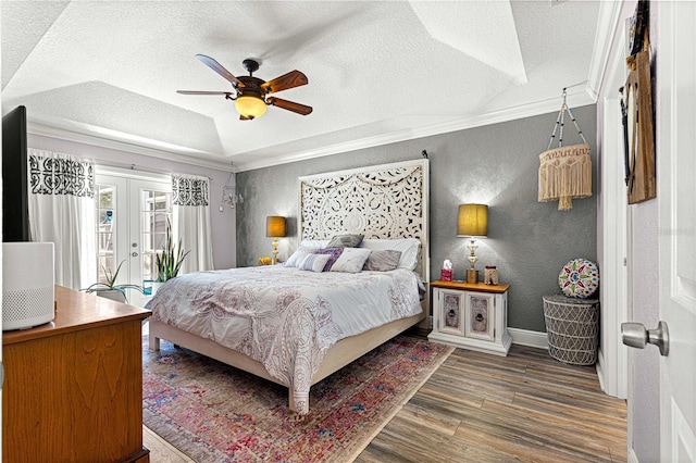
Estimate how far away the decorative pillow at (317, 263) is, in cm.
378.3
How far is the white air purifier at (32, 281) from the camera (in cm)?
104.3
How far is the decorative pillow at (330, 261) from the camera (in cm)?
386.1
